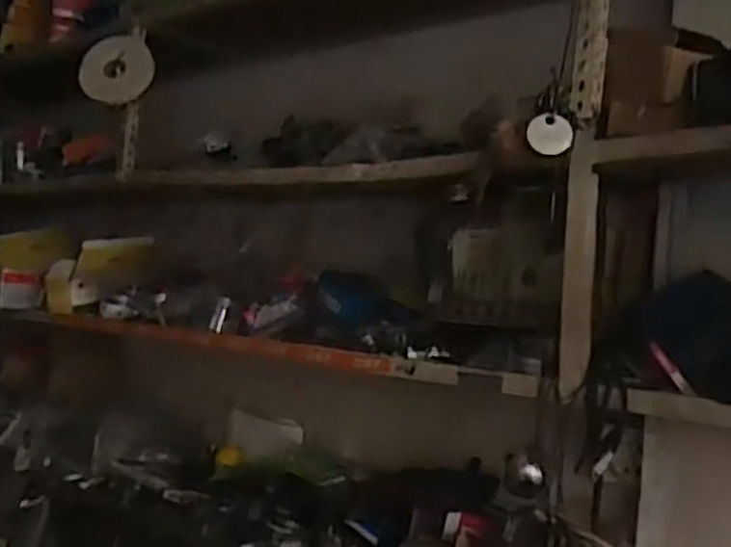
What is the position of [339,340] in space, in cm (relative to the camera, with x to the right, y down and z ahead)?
(-4.7, 12.4, 143.2)

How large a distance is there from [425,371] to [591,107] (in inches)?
15.90

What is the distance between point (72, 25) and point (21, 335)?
31.36 inches

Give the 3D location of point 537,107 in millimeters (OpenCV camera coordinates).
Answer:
(199, -192, 895)

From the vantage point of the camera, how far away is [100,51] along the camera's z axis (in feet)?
4.982

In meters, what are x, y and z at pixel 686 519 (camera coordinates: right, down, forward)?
(0.420, 0.323, 1.014)

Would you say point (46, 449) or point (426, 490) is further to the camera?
point (46, 449)

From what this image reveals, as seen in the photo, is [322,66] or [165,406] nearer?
[322,66]

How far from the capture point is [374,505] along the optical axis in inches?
51.34

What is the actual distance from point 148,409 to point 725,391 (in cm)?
140.4

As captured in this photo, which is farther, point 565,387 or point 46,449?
point 46,449

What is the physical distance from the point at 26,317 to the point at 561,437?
1.305 meters

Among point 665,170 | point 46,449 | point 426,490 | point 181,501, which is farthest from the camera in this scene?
point 46,449

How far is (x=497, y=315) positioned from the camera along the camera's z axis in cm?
108.0

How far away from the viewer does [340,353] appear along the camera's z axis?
116.1cm

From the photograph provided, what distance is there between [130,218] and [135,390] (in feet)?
1.772

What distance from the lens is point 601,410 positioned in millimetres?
879

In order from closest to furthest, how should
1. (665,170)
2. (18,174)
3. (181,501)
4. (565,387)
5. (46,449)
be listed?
1. (565,387)
2. (665,170)
3. (181,501)
4. (46,449)
5. (18,174)

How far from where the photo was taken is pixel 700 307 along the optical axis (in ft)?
2.799

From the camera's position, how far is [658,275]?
106.6cm

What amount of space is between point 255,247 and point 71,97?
0.763m

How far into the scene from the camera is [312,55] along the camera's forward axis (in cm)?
164.9

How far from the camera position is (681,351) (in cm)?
83.9
